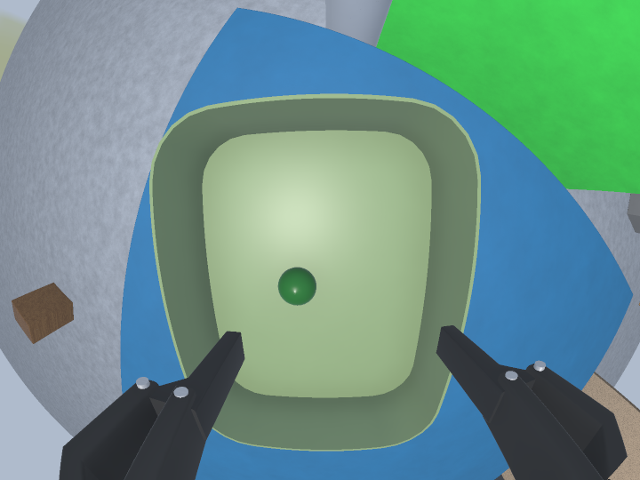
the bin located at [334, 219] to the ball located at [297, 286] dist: 7 cm
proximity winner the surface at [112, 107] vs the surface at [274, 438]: the surface at [274, 438]
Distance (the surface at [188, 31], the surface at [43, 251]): 174 cm
